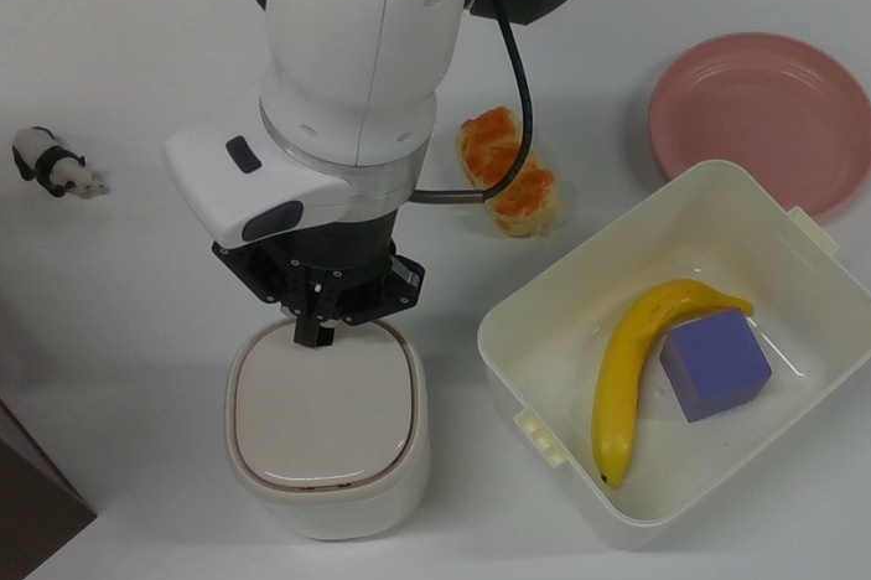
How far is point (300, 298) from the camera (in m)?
0.675
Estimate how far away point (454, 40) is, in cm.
49.9
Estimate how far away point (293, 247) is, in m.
0.602
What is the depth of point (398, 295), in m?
0.667
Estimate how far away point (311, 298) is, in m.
0.711
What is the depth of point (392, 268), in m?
0.661
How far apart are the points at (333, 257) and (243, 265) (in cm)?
9.1
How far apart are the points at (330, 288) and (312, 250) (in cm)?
6.5
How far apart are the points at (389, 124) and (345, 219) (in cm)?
7.0
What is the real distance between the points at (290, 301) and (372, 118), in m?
0.217
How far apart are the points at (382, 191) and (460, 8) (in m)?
0.111
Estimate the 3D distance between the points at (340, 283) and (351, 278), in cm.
1.0
